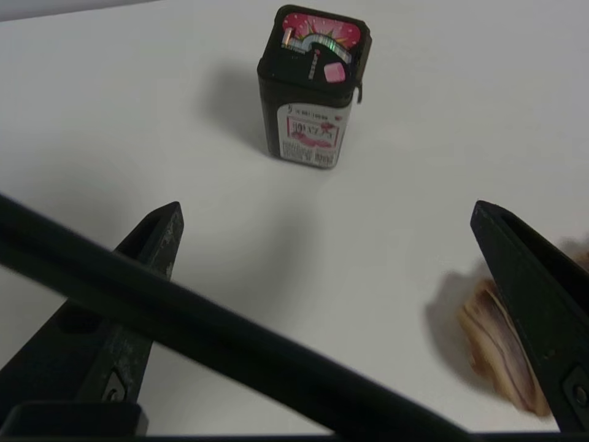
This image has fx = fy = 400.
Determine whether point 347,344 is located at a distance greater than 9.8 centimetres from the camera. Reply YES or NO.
YES.

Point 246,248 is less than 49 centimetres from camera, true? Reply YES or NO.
YES.

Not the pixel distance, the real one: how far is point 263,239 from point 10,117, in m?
0.183

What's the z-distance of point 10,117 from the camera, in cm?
25.1

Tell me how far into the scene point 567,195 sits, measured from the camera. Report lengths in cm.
23.2

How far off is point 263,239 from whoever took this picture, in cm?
22.6

